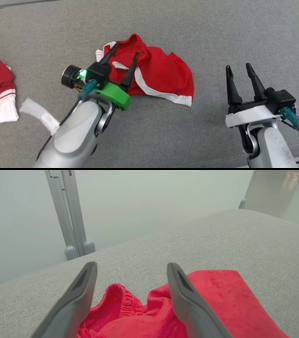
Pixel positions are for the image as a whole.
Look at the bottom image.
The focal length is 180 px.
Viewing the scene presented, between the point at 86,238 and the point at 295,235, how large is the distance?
58.6cm

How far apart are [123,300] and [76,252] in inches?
18.61

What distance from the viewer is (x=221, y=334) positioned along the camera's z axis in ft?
0.213

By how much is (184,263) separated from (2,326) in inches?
11.06

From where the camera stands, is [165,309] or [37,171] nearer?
[165,309]

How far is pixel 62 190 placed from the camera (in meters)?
0.492

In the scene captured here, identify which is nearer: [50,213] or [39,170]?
[39,170]

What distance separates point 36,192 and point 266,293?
1.838 ft

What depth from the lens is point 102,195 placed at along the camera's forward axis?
1.878 feet

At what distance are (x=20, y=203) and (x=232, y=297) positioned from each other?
53.9cm

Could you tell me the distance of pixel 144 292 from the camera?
0.249 m

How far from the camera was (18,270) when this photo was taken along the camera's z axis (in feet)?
1.665

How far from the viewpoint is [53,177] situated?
461 mm

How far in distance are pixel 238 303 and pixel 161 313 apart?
0.057 metres

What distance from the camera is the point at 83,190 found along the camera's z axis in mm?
528

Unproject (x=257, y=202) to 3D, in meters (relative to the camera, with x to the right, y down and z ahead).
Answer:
(1.083, -0.526, 1.913)

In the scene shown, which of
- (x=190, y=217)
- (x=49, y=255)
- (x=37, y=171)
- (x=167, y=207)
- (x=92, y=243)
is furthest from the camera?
(x=190, y=217)

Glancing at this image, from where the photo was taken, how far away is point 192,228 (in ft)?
1.498

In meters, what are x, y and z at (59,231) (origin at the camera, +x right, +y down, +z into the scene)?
(-0.293, -0.076, 0.538)

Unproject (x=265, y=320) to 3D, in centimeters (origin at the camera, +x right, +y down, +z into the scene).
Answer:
(8.2, 4.7, 13.2)

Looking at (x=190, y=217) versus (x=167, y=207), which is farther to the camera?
(x=190, y=217)

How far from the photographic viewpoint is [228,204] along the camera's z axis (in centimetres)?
102.9

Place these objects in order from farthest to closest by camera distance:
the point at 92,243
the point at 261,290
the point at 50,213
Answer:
the point at 92,243
the point at 50,213
the point at 261,290
